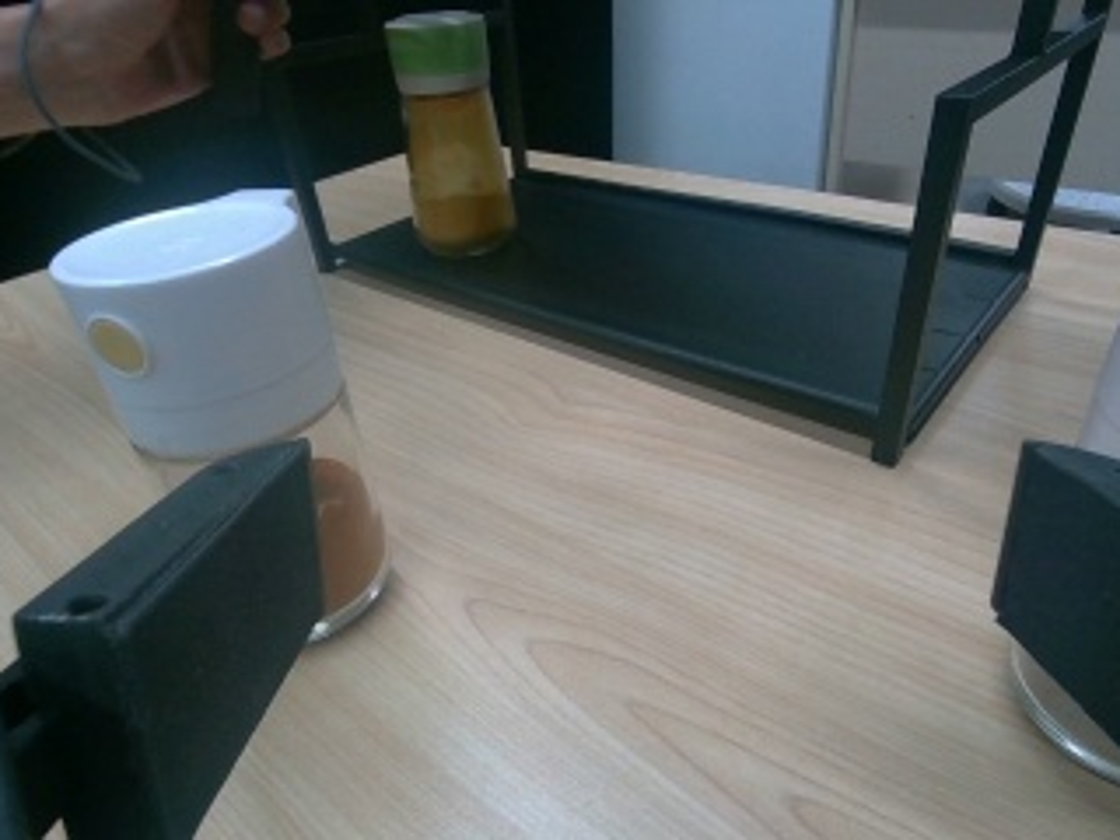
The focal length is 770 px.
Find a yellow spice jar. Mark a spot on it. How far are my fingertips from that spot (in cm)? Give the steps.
Where the fingertips would meet: at (651, 465), depth ≈ 11.2 cm
Yellow spice jar: at (449, 134), depth ≈ 47.5 cm
Forward = object depth - fingertip depth = 47.5 - 11.2 = 36.3 cm
Right of the fingertips ≈ -9.7 cm
Down from the fingertips ≈ -18.5 cm
Straight-line distance = √(forward² + right² + down²) = √(36.3² + (-9.7)² + (-18.5)²) = 41.9 cm
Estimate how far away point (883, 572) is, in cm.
25.6
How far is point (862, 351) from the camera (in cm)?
37.2
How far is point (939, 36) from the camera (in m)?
1.46
